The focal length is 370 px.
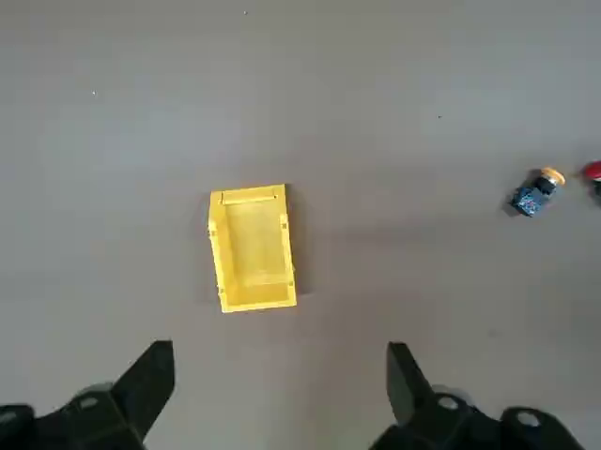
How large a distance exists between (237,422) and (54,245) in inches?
17.64

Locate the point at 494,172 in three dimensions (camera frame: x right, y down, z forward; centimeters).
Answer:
(31.6, -9.4, 59.5)

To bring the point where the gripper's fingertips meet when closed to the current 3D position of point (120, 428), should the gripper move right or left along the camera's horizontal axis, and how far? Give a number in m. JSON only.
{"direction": "left", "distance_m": 0.032}

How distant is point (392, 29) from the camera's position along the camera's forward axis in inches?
21.42

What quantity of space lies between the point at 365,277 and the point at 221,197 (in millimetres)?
276

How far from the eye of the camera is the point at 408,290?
24.90 inches

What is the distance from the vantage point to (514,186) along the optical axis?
0.601 meters

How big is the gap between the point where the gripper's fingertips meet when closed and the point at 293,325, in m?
0.498

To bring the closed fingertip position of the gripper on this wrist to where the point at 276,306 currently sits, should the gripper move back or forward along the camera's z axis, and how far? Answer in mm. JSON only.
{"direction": "forward", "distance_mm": 400}

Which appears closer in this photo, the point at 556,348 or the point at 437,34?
the point at 437,34

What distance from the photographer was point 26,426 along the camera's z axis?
9.3cm

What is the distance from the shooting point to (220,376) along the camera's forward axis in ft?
2.151

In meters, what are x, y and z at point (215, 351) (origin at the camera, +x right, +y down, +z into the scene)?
(-0.154, 0.215, 0.644)

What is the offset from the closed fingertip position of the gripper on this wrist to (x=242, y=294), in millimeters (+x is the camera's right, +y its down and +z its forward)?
(-86, 52, 422)

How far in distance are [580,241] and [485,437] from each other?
0.690m

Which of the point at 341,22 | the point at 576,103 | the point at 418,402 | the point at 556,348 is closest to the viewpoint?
the point at 418,402

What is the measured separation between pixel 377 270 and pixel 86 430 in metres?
0.569

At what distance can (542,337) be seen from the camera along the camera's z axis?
661mm

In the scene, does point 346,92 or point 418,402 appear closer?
point 418,402

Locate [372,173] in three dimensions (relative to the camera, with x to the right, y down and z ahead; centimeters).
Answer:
(11.3, -9.1, 58.8)

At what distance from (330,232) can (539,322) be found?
41.9cm

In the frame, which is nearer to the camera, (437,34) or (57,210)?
(437,34)

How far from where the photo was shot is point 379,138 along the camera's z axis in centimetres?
57.7

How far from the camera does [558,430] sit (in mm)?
87

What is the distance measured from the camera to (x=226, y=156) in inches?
22.62

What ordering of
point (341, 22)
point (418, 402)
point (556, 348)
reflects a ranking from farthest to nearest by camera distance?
point (556, 348)
point (341, 22)
point (418, 402)

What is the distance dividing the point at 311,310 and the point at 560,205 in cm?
45.9
